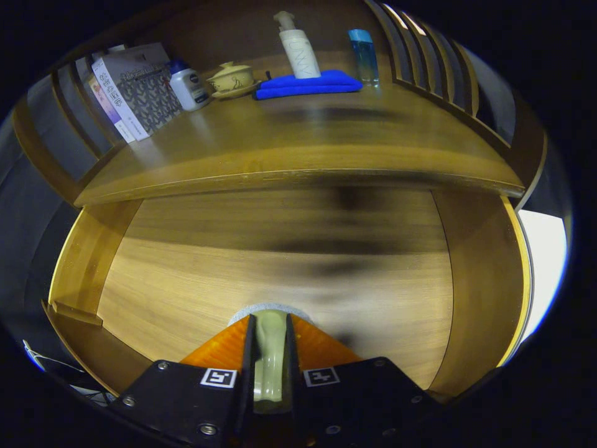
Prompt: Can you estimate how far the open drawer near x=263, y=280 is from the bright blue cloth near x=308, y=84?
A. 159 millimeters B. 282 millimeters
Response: B

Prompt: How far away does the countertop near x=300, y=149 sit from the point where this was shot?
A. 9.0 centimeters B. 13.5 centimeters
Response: B

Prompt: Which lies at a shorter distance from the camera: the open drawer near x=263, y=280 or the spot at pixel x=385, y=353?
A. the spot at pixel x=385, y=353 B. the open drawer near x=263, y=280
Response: A

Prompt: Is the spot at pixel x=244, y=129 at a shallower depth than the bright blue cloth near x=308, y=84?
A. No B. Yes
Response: B

